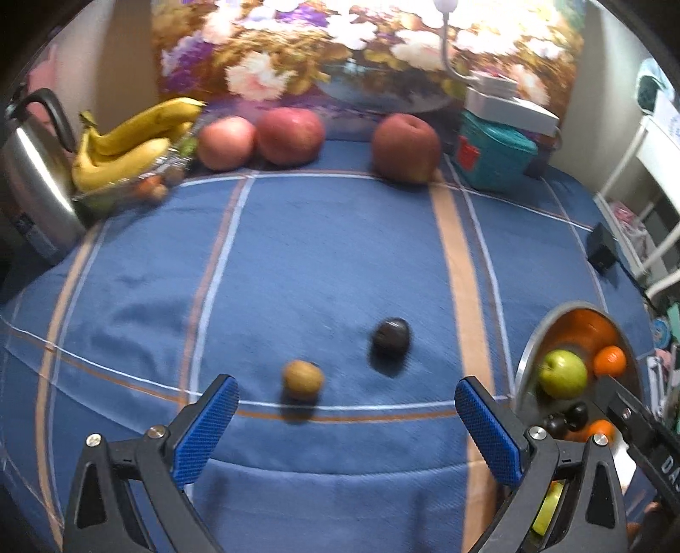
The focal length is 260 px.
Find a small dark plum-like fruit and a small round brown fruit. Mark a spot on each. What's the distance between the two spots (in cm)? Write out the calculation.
Small dark plum-like fruit: at (390, 337), depth ≈ 16.3 cm
Small round brown fruit: at (303, 379), depth ≈ 14.4 cm
Difference across the image ≈ 5.8 cm
Depth difference = 16.3 − 14.4 = 1.9 cm
Total distance = √(difference across the image² + depth difference²) = √(5.8² + 1.9²) = 6.1 cm
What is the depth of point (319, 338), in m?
0.178
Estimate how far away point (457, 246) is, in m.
0.222
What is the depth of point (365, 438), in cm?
14.9
